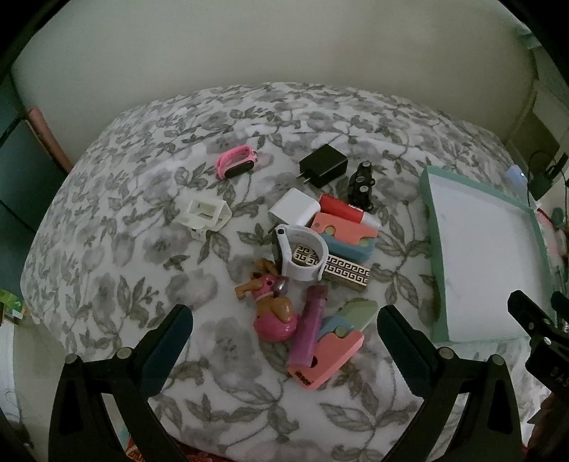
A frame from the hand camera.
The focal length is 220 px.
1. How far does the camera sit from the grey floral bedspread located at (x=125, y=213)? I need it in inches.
approx. 11.3 in
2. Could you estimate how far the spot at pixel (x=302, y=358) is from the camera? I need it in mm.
approx. 162 mm
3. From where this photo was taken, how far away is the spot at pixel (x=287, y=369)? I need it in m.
approx. 0.182 m
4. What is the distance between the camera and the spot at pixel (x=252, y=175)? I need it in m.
approx. 0.296 m
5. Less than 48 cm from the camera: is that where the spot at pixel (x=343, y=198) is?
yes
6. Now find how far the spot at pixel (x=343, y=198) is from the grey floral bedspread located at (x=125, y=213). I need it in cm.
approx. 33.6 cm
